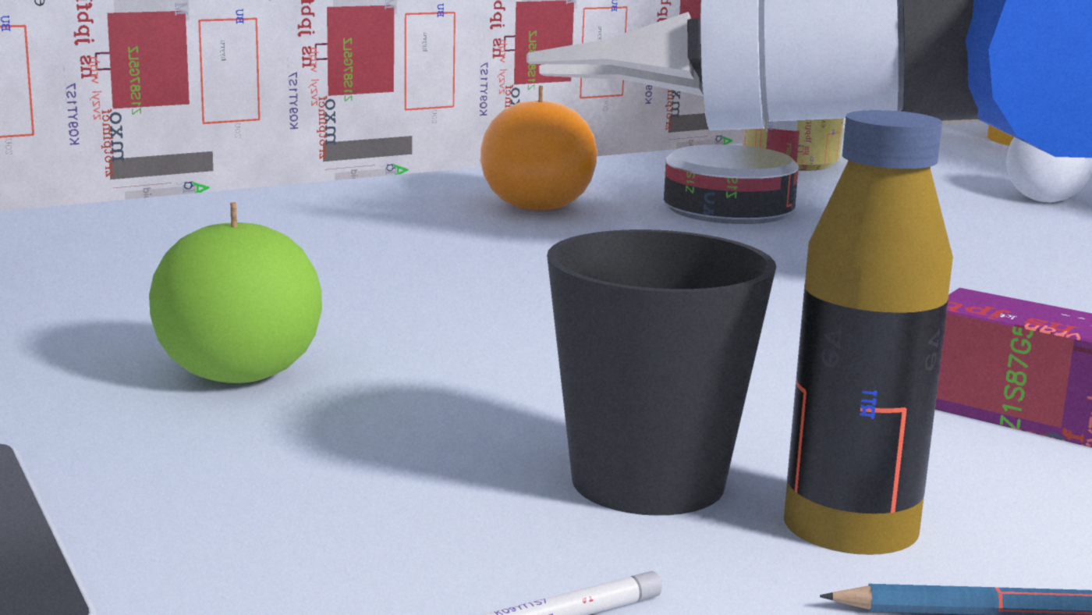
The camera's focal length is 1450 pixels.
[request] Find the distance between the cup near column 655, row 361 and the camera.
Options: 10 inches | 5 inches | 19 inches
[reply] 19 inches
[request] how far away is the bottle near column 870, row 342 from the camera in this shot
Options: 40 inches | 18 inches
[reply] 18 inches
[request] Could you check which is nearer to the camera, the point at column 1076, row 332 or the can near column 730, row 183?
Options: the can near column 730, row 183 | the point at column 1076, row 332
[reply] the point at column 1076, row 332
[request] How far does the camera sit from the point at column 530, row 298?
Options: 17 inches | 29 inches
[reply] 29 inches
